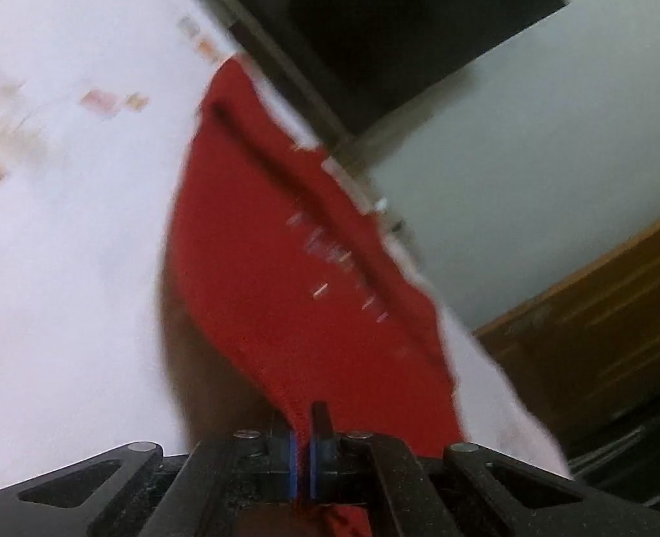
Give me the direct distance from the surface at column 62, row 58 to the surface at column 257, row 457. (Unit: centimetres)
Somewhere around 25.6 centimetres.

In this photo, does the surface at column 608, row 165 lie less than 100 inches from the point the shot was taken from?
Yep

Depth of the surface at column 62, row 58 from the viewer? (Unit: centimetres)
Looks like 23.6 centimetres.

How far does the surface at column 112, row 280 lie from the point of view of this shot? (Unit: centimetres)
Estimated at 19.4 centimetres.

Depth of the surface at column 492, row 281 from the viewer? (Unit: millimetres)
1750 millimetres, roughly.

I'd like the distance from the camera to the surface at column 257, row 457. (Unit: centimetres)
Approximately 10.0 centimetres.

